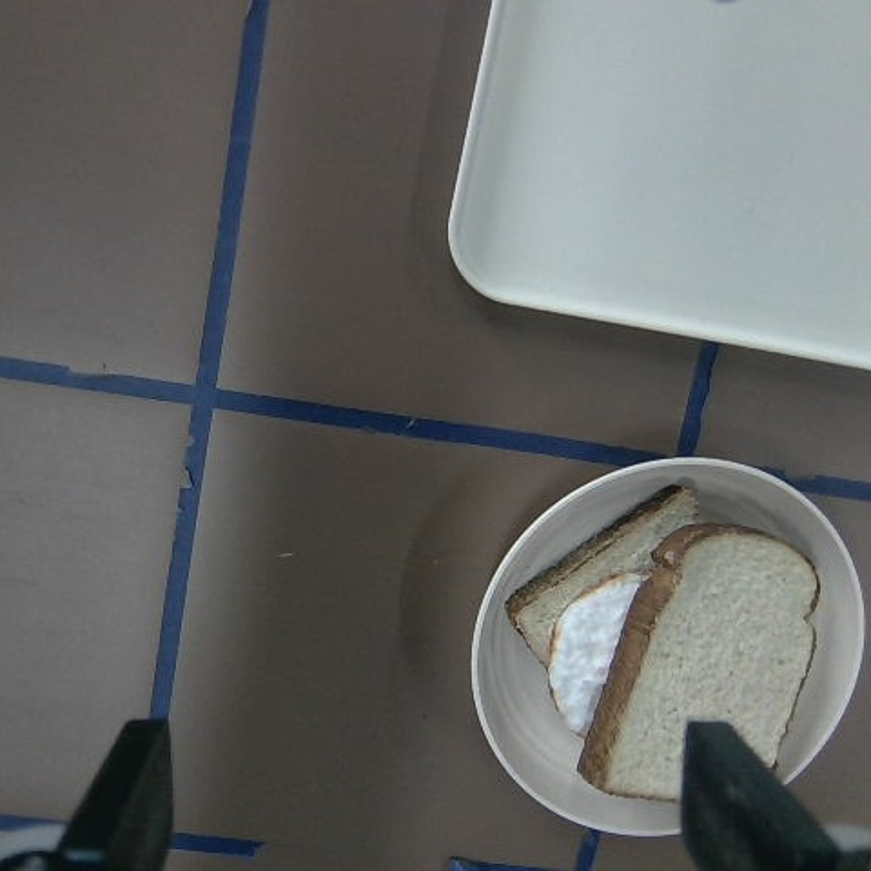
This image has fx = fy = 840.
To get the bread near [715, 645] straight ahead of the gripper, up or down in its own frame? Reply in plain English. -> In the end effector's frame, the vertical direction toward the bread near [715, 645] is down.
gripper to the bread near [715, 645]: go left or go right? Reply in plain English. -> Relative to my fingers, the bread near [715, 645] is on my right.
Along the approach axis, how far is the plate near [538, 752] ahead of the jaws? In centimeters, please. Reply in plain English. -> Looking down the gripper's axis, the fingertips are behind the plate near [538, 752] by 24.4 cm.
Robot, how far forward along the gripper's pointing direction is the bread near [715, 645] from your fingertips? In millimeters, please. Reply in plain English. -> To be level with the bread near [715, 645], the gripper must still advance 216 mm.
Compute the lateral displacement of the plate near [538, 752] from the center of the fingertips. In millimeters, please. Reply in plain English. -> The horizontal offset in the image from the tool tip to the plate near [538, 752] is 78 mm to the right.
